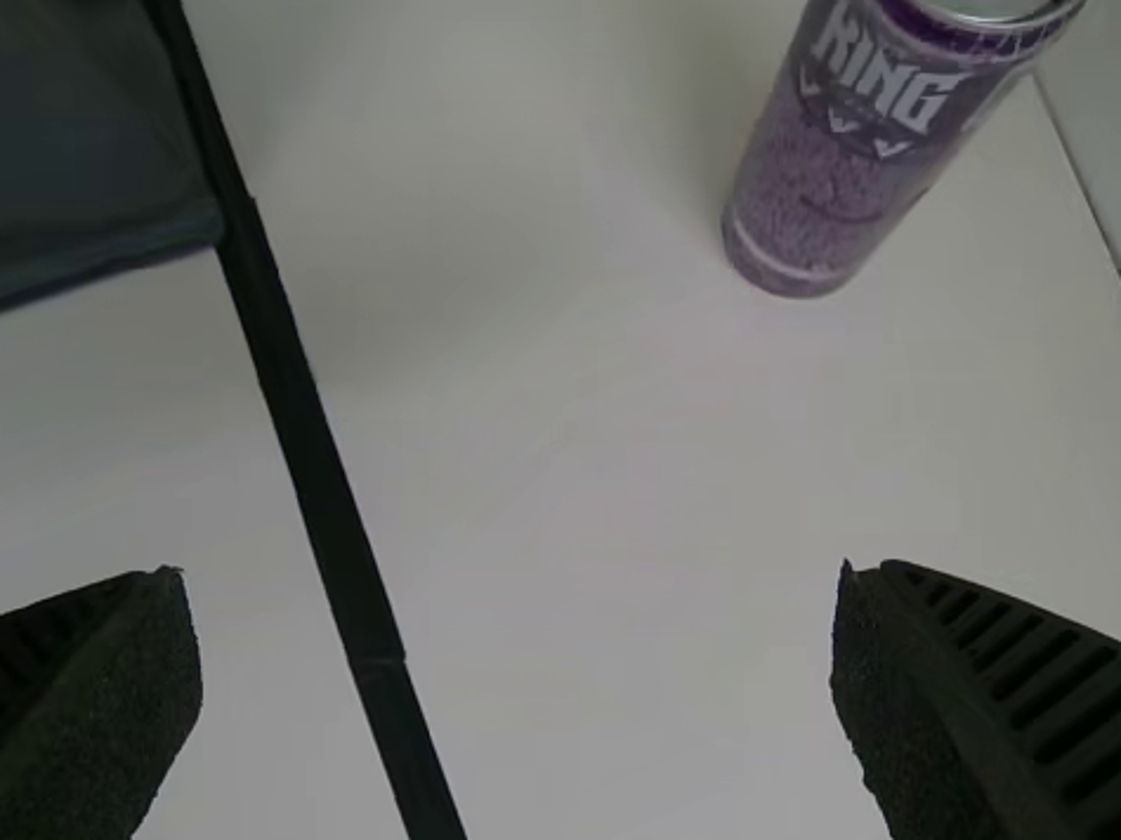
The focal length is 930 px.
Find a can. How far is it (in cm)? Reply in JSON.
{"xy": [902, 60], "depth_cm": 22.4}
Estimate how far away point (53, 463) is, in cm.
31.8
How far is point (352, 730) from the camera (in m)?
0.312
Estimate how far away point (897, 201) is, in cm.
27.9
